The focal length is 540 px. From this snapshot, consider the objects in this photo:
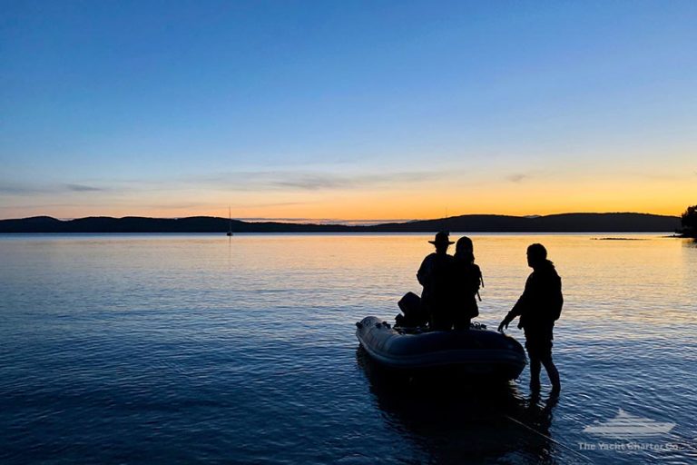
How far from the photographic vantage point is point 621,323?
60.2 feet

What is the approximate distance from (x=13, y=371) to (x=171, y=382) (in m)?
3.93

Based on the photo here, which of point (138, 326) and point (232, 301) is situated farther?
point (232, 301)

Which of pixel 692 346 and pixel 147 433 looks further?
pixel 692 346

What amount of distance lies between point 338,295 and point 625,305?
12.8 meters

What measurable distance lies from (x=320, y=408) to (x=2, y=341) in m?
10.9

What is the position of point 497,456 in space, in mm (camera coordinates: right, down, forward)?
(2120, 3177, 7609)

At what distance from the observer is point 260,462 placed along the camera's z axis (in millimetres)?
7500

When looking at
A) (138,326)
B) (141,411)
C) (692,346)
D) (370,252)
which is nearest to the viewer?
(141,411)

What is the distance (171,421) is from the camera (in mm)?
9039

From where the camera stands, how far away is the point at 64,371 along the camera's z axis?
12.3 m

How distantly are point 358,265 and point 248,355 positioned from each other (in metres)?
34.6

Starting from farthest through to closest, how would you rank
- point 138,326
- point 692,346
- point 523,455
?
point 138,326
point 692,346
point 523,455

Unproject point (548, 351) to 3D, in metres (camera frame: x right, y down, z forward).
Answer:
(3.70, 2.21, 9.91)

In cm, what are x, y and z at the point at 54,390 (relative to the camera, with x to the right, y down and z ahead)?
(-592, 318, 1081)

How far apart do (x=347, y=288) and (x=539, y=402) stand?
66.0 feet

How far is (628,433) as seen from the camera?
8.48 metres

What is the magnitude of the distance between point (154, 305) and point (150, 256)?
42.0 m

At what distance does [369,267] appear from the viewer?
46.1m

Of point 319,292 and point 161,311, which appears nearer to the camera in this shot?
point 161,311

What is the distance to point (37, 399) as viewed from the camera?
33.4ft

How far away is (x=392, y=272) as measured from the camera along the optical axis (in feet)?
137

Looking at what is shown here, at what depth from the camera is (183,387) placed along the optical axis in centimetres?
1105
